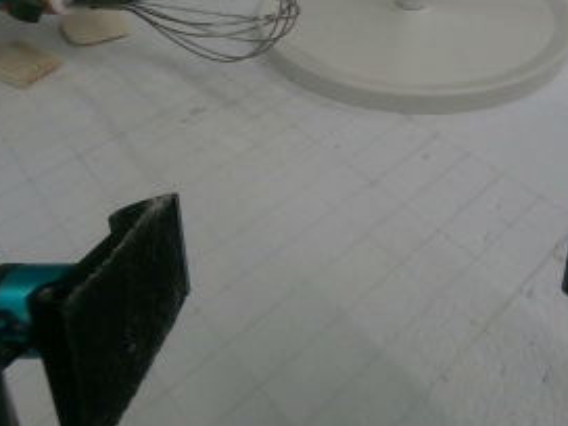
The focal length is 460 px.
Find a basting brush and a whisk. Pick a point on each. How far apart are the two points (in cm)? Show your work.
Basting brush: at (15, 63), depth ≈ 27.9 cm
Whisk: at (224, 15), depth ≈ 32.7 cm
Difference across the image ≈ 12.8 cm
Depth difference = 32.7 − 27.9 = 4.8 cm
Total distance = √(difference across the image² + depth difference²) = √(12.8² + 4.8²) = 13.7 cm
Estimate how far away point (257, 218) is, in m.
0.200
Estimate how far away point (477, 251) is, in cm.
18.5
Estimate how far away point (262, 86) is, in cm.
26.7
